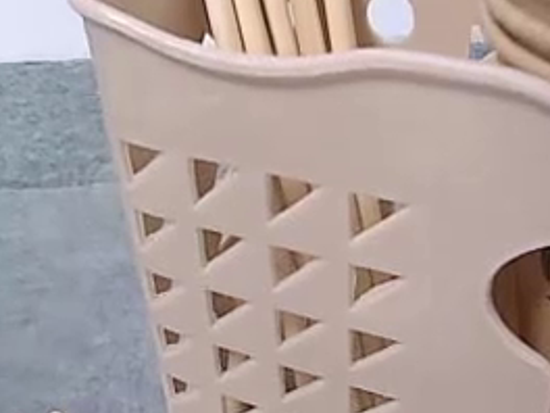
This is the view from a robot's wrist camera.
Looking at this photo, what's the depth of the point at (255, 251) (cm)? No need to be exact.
17cm
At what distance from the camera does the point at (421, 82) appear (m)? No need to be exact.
0.13m
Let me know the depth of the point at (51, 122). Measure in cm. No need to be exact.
44cm
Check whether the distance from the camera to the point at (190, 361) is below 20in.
yes
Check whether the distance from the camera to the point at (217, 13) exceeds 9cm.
yes
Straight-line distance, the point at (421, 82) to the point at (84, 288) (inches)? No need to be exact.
9in
